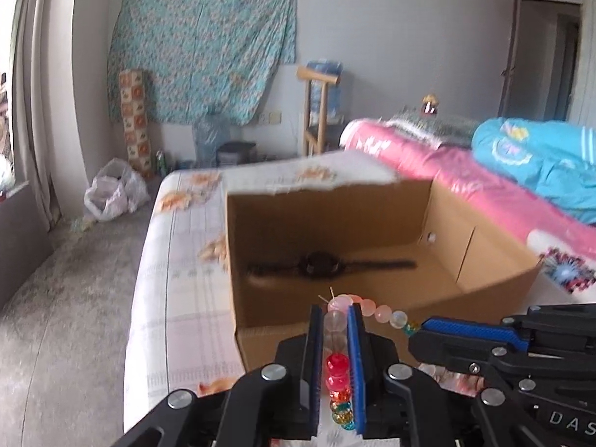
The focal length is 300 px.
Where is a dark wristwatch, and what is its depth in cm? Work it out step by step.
Location: (319, 267)
Endpoints: (256, 264), (414, 268)
Size in the image = √((414 - 256)² + (268 - 264)²) = 158 px
Actual size ≈ 21.2 cm
Distance = focal length · actual size / size in the image = 300 · 21.2 / 158 = 40.3 cm
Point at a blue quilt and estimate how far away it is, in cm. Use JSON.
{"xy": [555, 157], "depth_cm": 61.2}
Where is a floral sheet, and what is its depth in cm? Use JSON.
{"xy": [174, 304], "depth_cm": 31.0}
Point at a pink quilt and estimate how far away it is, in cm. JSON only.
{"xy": [466, 188], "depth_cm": 60.0}
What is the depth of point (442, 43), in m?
1.975
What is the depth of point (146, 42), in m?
1.324
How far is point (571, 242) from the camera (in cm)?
44.6
